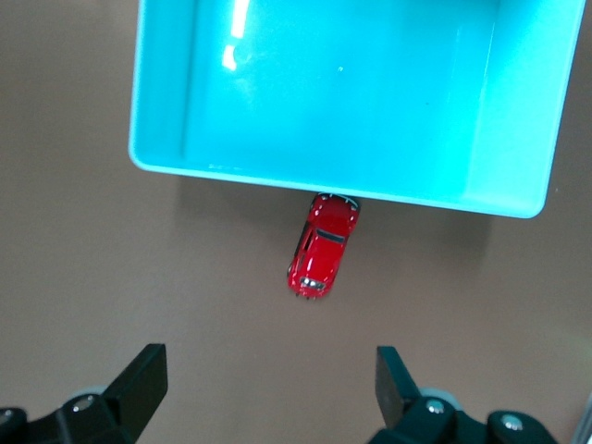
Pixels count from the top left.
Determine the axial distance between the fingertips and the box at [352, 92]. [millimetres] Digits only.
201
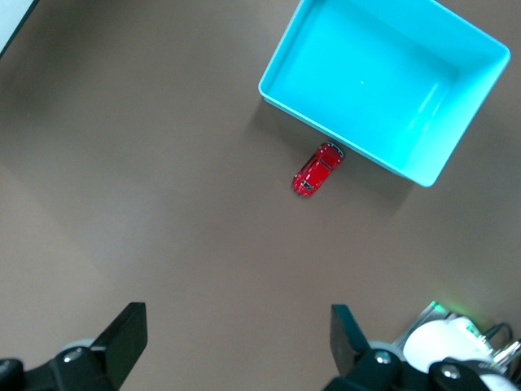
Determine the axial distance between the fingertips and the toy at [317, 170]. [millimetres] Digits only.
384
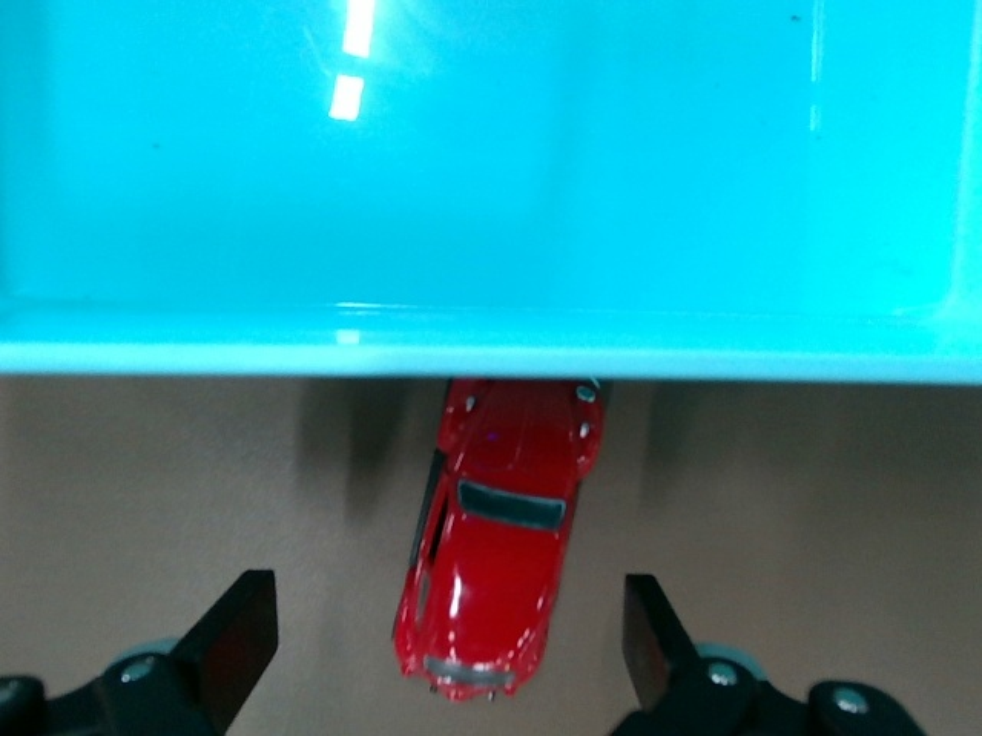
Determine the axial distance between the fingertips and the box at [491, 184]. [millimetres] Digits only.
20
